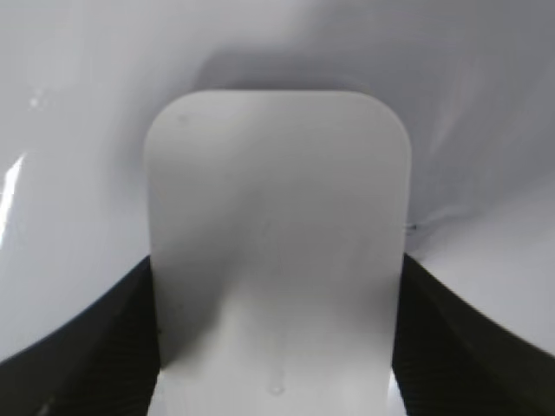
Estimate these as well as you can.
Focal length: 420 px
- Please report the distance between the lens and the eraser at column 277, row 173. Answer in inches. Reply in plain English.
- The camera is separated from the eraser at column 277, row 173 by 4.0 inches.
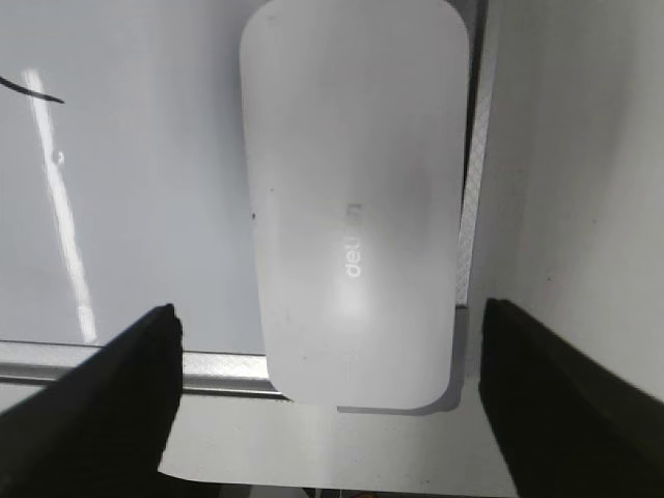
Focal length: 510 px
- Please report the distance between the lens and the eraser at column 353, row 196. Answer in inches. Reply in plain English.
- The camera is separated from the eraser at column 353, row 196 by 6.0 inches.
